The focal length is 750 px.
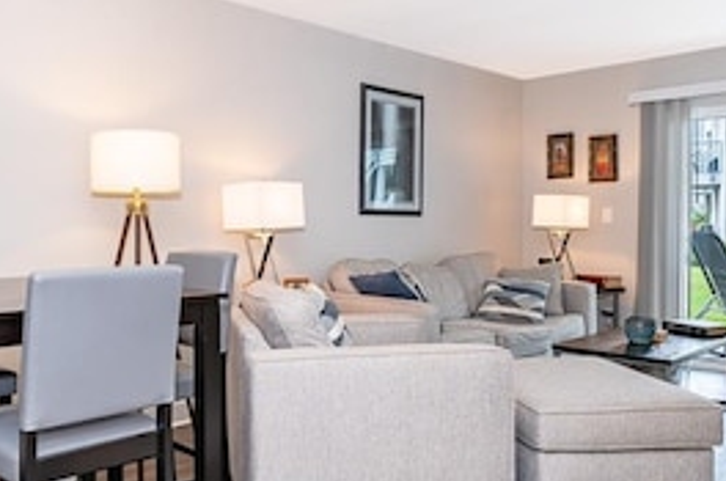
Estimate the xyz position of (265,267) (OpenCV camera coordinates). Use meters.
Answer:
(-0.60, 0.17, 4.47)

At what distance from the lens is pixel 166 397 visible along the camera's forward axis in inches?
73.5

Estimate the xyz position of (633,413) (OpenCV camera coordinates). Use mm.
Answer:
(943, 618, 2787)

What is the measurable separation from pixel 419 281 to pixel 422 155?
1.09m

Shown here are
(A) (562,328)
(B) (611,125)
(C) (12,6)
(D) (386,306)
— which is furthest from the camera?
(B) (611,125)

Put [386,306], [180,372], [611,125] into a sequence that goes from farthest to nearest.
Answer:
[611,125] > [386,306] > [180,372]

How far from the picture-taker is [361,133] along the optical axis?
5.18 m

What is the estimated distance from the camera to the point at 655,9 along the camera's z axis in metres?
4.73

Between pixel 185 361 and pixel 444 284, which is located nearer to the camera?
pixel 185 361

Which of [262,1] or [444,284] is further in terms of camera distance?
[444,284]

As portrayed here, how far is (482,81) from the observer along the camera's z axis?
634 cm

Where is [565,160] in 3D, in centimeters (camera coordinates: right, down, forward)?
(164, -66, 650)

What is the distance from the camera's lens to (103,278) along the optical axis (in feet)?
5.38

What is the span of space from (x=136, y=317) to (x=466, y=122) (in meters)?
4.74

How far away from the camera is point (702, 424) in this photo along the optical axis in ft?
9.33

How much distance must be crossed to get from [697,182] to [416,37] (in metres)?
2.51

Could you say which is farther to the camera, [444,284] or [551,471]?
[444,284]

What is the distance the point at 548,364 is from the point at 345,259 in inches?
77.2

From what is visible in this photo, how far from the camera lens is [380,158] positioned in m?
5.36

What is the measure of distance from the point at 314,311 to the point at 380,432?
52 cm

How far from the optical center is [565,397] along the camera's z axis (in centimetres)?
285

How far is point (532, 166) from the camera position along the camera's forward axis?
6721 millimetres

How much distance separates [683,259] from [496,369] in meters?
3.91
